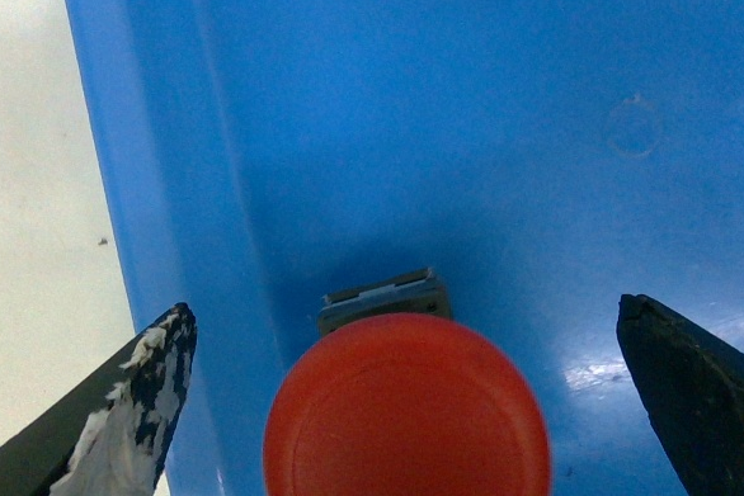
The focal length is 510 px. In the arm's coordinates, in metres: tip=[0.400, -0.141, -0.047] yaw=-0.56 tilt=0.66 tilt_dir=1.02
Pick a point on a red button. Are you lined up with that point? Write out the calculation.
Red button: pixel (408, 409)
Going straight down, the gripper lands at: (411, 320)
Error right in the picture ≈ -0.002 m
Error up in the picture ≈ -0.010 m
Picture right, in the arm's axes = (cos(yaw), sin(yaw)) = (cos(-0.56), sin(-0.56)) = (0.847, -0.531)
Picture up, in the arm's axes = (-sin(yaw), cos(yaw)) = (0.531, 0.847)
Move = error right × picture right + error up × picture up = -0.002 × (0.847, -0.531) + (-0.010) × (0.531, 0.847) = (-0.007, -0.007) m
Goal = tip + move = (0.400, -0.141) + (-0.007, -0.007) = (0.393, -0.148) m
Distance to move = √((-0.007)² + (-0.007)²) = 0.010 m
Lined up (within 0.02 m)? 0.010 < 0.02, so yes
